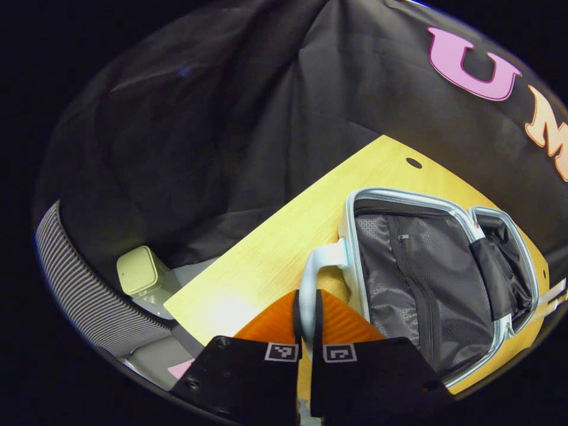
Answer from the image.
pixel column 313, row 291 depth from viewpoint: 12.3 centimeters.
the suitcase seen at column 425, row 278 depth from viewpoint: 14.9 centimeters.
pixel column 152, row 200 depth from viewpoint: 50.8 centimeters.
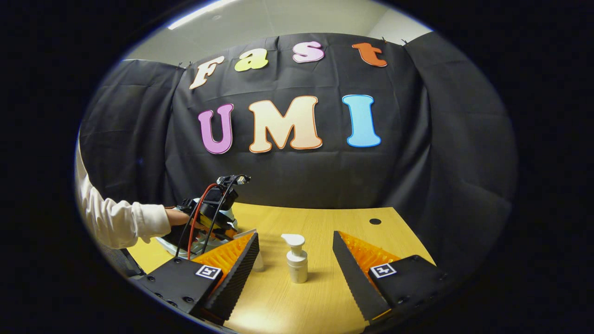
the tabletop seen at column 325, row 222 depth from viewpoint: 60.4 centimeters.
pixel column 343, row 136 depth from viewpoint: 65.5 centimeters.
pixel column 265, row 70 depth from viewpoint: 69.4 centimeters.
